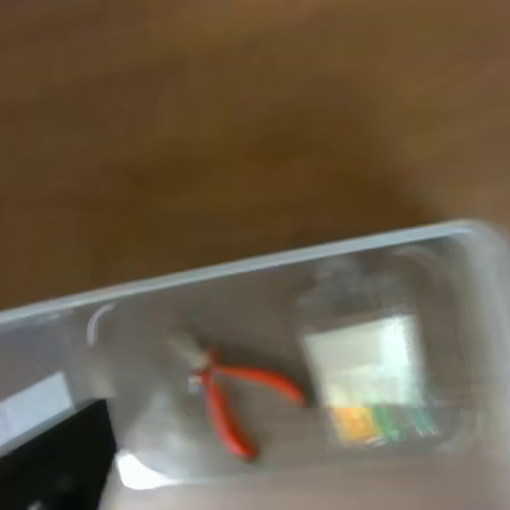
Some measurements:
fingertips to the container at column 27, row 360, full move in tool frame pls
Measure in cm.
20.4 cm to the left; 12.7 cm down; 18.3 cm forward
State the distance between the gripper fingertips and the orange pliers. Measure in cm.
Roughly 26.8 cm
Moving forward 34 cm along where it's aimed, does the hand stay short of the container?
No
